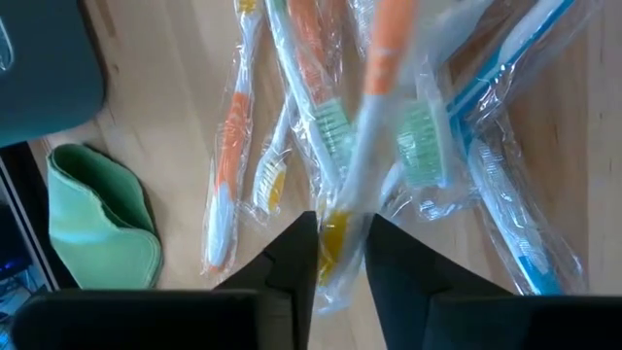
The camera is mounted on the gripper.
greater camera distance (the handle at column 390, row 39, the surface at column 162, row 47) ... The surface at column 162, row 47.
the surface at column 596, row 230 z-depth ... 12.0 cm.
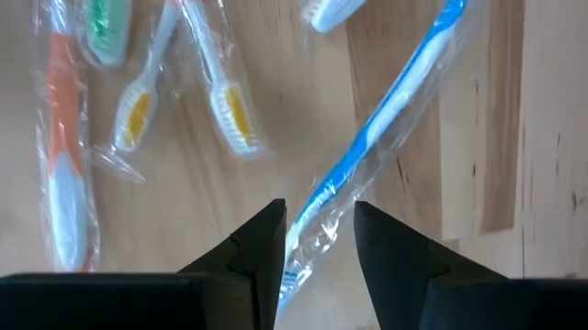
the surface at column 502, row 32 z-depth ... 14.4 cm.
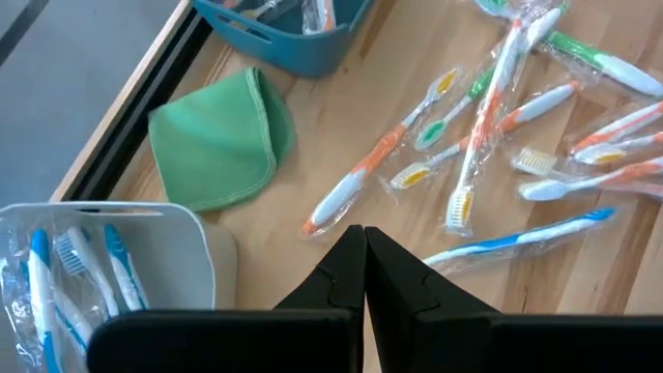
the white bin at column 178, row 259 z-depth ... 25.6 cm.
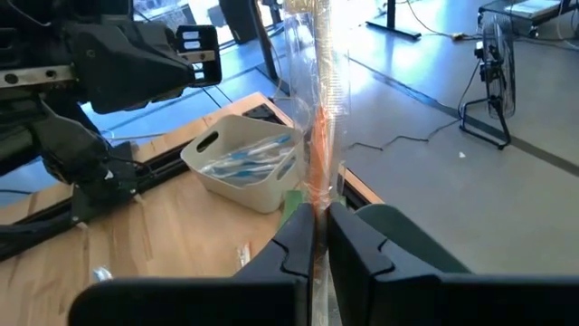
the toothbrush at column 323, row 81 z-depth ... 9.4 cm.
